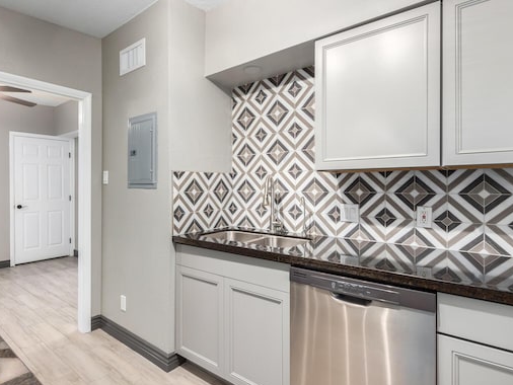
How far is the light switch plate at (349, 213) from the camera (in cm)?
210.4
